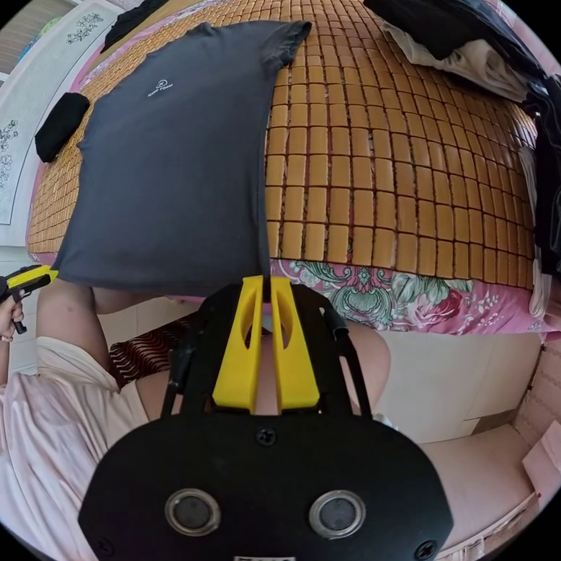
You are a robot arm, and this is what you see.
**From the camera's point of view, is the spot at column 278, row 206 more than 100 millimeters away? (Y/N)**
Y

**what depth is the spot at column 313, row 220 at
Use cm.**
18.9

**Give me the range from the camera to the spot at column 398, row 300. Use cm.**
18.4

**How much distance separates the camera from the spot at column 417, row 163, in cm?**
16.3

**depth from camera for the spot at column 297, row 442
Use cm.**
4.3

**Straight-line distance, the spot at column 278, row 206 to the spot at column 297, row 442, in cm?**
19.2

